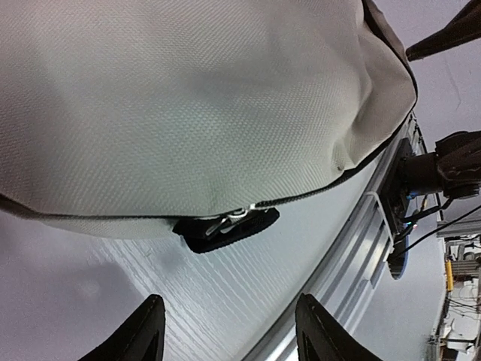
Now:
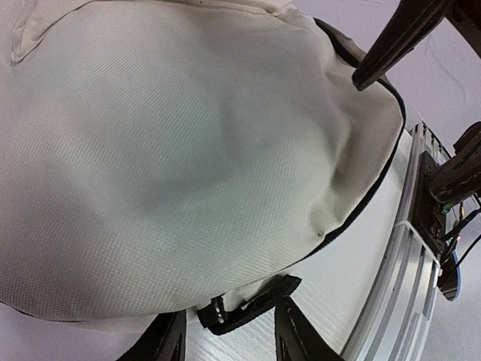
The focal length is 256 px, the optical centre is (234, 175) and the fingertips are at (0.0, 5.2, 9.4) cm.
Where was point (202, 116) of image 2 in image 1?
[251, 31]
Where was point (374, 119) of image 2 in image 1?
[391, 88]
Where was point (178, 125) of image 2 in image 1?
[228, 32]
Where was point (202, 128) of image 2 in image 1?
[250, 41]
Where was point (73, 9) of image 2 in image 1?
out of view
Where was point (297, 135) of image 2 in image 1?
[336, 73]
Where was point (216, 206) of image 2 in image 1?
[264, 107]
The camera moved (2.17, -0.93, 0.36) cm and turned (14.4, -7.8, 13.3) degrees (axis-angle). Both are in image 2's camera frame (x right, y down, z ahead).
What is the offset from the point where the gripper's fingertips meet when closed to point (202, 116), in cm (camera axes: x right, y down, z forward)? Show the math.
Match in image 1: (251, 31)
Lens distortion: large, but it mostly cancels out here
With the camera's turn undone = (251, 31) rotated by (-14.4, 7.8, -13.3) degrees = (259, 101)
Disparity in x = 259 - 202 = 57 px
Pixels from centre = 259 - 234 = 25 px
Depth = (focal length * move right - pixels from centre * move ahead) / disparity = (256 * 2.17 - 25 * 0.36) / 57 = (555.52 - 9) / 57 = 546.52 / 57 = 9.6 cm
Right of the camera = (x - centre x) * depth / focal length = (202 - 234) * 9.6 / 256 = -1.2 cm
Down from the camera = (y - centre y) * depth / focal length = (116 - 175) * 9.6 / 256 = -2.2 cm
From the fingertips = (right, down, depth) - fingertips = (-1.2, -2.2, 9.6) - (0.0, 5.2, 9.4) = (-1.2, -7.4, 0.2) cm
Would closing now pinch that exact spot? no
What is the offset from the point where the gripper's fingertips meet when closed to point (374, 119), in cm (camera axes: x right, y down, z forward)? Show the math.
Match in image 1: (391, 88)
Lens distortion: too large to triangulate
Depth by eye ≈ 13.1 cm
Right of the camera ≈ 8.2 cm
Down from the camera ≈ -3.3 cm
From the fingertips = (right, down, depth) - fingertips = (8.2, -3.3, 13.1) - (0.0, 5.2, 9.4) = (8.2, -8.5, 3.7) cm
Would closing now pinch that exact spot? no
